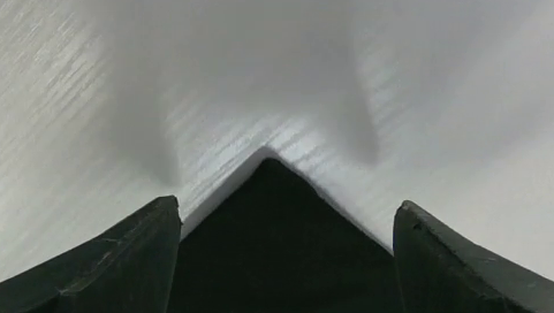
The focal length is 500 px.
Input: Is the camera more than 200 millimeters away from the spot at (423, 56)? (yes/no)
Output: no
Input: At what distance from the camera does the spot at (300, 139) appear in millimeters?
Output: about 153 millimeters
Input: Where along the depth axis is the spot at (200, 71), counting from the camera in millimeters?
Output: about 138 millimeters
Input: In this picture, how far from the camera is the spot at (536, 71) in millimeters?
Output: about 150 millimeters
